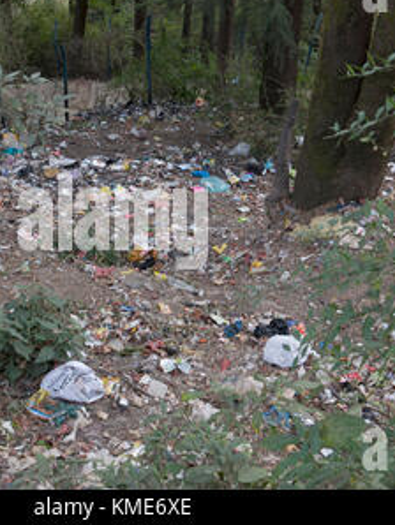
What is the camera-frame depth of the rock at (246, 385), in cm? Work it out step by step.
Edges: (223, 385), (264, 385)
Physical span across the view ≈ 18.9 cm
Span in the image = 264 - 223 = 41 px
Focal length ≈ 680 px
Depth = focal length · physical span / span in the image = 680 · 18.9 / 41 = 313.5 cm
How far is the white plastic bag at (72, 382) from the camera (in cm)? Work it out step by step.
Edges: (42, 378), (105, 391)
Physical span across the view ≈ 28.9 cm
Span in the image = √((105 - 42)² + (391 - 378)²) = 64 px
Depth = focal length · physical span / span in the image = 680 · 28.9 / 64 = 307.1 cm
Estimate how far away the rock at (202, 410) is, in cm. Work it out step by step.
Edges: (190, 402), (217, 412)
Physical span across the view ≈ 12.8 cm
Span in the image = √((217 - 190)² + (412 - 402)²) = 29 px
Depth = focal length · physical span / span in the image = 680 · 12.8 / 29 = 300.1 cm
